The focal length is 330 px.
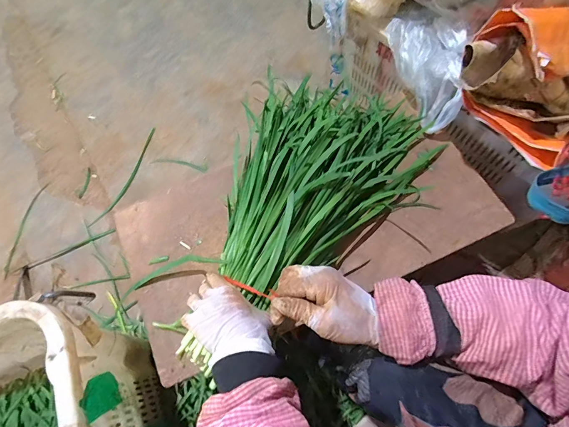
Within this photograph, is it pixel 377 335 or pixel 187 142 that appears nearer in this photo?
pixel 377 335

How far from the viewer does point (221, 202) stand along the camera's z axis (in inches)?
21.63

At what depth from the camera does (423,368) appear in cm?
33.6

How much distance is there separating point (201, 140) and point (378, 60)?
0.506 m

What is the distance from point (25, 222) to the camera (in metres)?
0.833

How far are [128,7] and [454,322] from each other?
1353mm

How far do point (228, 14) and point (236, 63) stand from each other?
0.197m

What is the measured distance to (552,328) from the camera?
11.64 inches

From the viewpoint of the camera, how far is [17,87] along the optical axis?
1.006m

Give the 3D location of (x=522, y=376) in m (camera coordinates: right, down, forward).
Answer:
(0.208, 0.143, 0.309)

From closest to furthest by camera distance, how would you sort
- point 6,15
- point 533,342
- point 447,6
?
point 533,342 < point 447,6 < point 6,15

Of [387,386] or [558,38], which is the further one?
[558,38]

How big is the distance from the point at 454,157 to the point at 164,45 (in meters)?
0.950

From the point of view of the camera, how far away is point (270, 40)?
3.402ft

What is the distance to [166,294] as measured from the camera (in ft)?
1.654

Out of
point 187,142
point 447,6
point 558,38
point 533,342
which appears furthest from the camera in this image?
point 187,142

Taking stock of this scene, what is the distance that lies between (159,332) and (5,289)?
22.36 inches

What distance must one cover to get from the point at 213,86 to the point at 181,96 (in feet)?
0.338

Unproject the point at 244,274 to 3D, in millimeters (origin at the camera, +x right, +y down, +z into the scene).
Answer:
(-53, 78, 420)

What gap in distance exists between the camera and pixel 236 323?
1.177 feet

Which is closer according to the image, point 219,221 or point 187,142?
point 219,221

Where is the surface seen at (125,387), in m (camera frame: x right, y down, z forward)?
(-0.262, 0.285, 0.523)

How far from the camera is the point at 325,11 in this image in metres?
0.617
